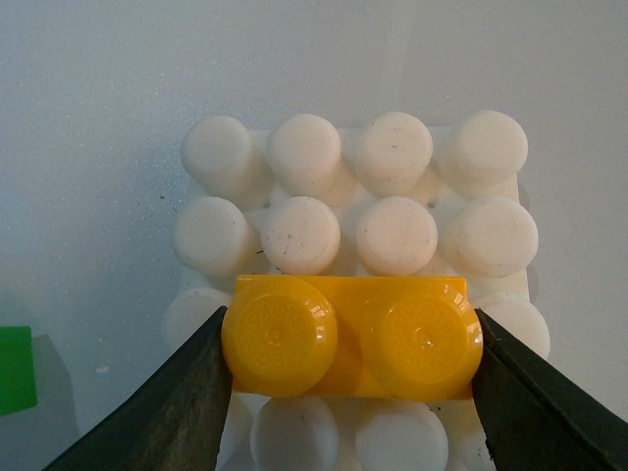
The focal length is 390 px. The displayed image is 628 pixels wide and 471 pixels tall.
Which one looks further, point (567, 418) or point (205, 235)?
point (205, 235)

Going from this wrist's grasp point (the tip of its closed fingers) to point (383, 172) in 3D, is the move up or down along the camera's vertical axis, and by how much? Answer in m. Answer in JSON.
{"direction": "up", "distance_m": 0.042}

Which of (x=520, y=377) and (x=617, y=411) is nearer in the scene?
(x=520, y=377)

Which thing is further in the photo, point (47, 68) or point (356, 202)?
point (47, 68)

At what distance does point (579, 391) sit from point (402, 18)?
0.150 metres

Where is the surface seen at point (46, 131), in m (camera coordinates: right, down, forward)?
(-0.113, -0.046, 0.165)

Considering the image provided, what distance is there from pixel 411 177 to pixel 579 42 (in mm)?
100

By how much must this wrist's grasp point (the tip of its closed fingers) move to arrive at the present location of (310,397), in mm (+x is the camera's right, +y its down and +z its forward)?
(-10, 20, 1)

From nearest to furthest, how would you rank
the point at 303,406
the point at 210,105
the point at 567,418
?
the point at 567,418
the point at 303,406
the point at 210,105

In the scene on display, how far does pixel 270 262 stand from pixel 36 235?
101 millimetres

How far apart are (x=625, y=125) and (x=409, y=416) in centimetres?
13.4

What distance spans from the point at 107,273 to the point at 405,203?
0.374ft

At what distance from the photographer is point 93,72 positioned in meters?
0.169

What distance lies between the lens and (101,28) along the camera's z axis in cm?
17.3

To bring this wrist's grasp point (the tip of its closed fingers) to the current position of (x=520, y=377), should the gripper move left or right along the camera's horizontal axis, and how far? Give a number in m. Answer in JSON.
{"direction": "right", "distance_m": 0.032}

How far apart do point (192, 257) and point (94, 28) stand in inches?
5.10

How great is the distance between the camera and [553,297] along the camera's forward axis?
134mm

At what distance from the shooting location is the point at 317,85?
158mm

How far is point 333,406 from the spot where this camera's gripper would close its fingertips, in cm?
2.5

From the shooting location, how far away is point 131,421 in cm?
6.3

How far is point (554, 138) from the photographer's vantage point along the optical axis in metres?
0.145

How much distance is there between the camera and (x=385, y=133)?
0.394ft

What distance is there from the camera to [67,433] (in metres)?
0.137

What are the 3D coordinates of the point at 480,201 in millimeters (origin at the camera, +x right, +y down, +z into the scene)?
(48, -11, 113)

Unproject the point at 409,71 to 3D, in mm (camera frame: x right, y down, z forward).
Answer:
(39, -68, 155)

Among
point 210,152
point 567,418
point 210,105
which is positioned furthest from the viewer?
point 210,105

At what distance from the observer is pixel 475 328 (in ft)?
0.264
